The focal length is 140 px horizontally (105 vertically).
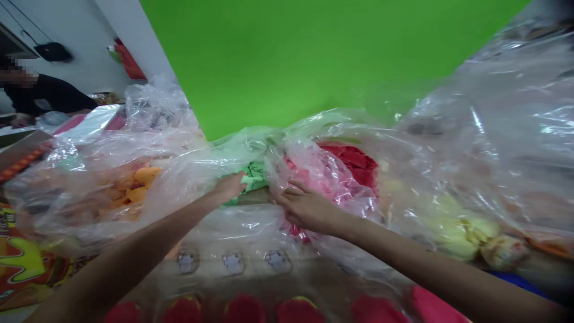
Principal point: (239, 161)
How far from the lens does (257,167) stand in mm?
437

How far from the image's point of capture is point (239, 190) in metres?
0.325

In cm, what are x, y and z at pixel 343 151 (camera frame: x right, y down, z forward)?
(30.2, -3.9, 40.6)

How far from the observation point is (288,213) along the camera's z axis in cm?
24.7

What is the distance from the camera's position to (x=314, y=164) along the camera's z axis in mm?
287

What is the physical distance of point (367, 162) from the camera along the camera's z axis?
14.78 inches

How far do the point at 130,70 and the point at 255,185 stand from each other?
1.671 metres

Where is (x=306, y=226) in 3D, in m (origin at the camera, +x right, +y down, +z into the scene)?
(0.106, 0.135, 0.220)

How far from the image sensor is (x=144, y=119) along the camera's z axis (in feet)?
1.987

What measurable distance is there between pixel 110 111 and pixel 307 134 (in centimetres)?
84.1

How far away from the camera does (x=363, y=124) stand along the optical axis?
0.287 m

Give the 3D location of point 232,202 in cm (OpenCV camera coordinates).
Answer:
(-1.7, 15.1, 38.7)

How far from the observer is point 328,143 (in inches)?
16.99

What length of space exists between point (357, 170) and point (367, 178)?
30 millimetres

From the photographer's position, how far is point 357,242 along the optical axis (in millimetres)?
175
